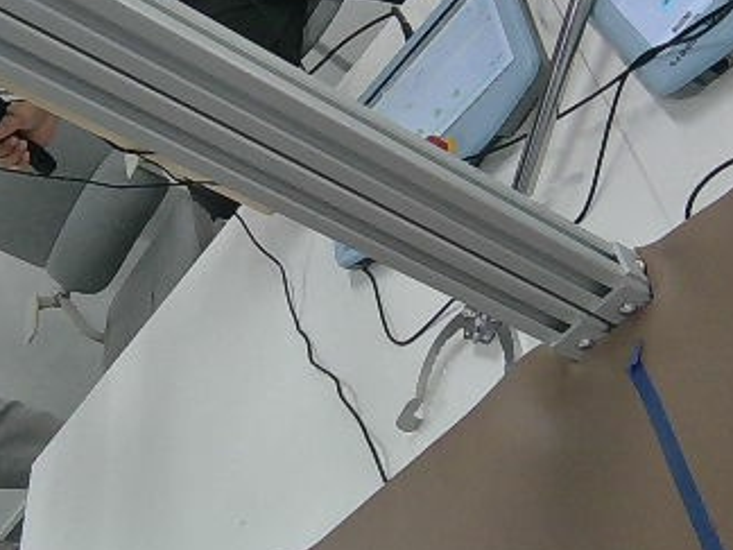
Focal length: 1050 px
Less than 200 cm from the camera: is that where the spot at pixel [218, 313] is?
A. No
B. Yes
B
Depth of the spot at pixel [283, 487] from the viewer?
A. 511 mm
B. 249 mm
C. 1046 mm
C
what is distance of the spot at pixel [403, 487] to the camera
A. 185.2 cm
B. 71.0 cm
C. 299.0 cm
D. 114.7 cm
B
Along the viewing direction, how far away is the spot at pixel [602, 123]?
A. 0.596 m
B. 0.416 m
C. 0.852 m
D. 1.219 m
C
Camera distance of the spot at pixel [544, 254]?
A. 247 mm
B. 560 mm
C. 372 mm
B
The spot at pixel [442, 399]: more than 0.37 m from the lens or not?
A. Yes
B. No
A
